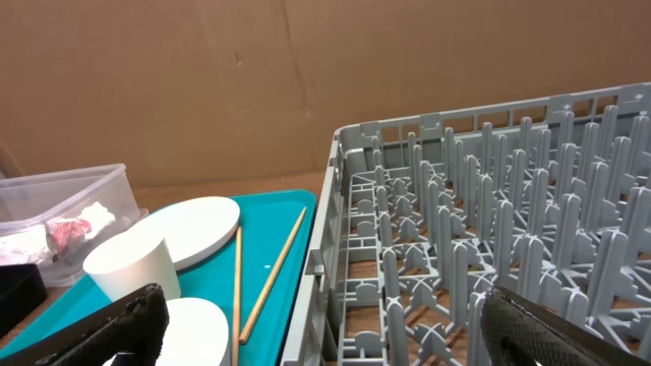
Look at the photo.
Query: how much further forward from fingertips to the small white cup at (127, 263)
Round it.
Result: around 18 cm
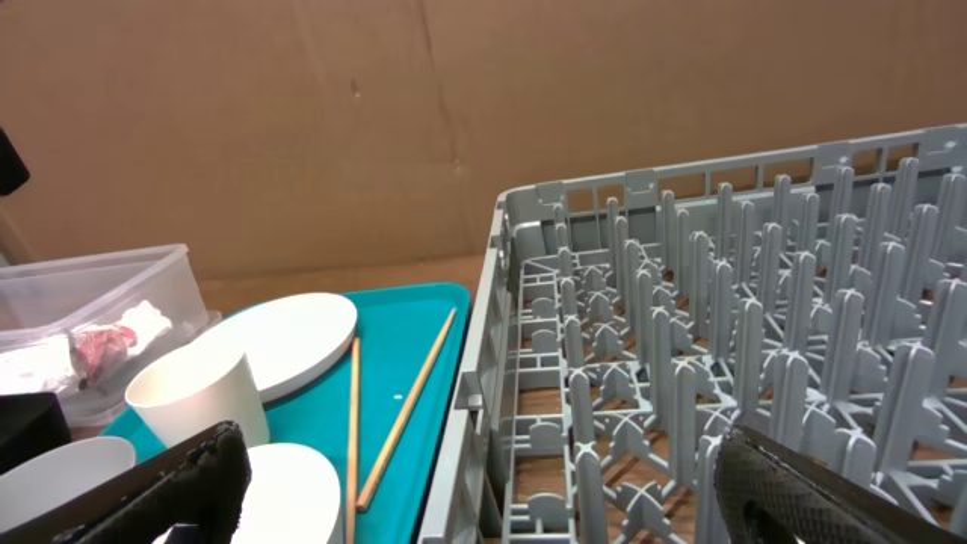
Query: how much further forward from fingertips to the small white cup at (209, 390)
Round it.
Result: around 18 cm
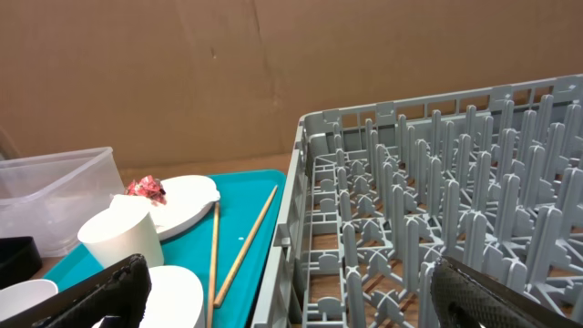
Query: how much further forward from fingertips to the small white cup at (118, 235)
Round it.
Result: around 18 cm
